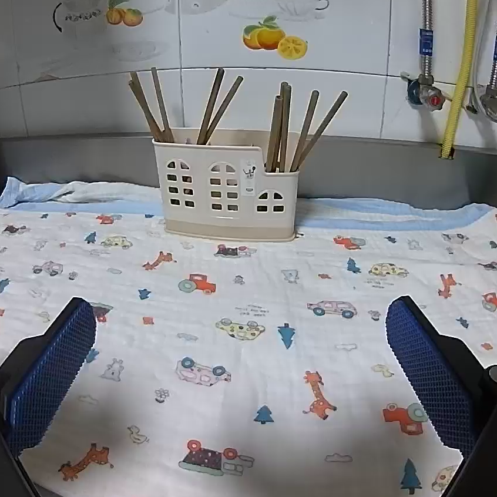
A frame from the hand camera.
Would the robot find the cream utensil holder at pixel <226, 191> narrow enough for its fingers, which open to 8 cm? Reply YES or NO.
NO
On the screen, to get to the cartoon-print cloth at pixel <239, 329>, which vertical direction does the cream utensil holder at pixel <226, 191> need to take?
down
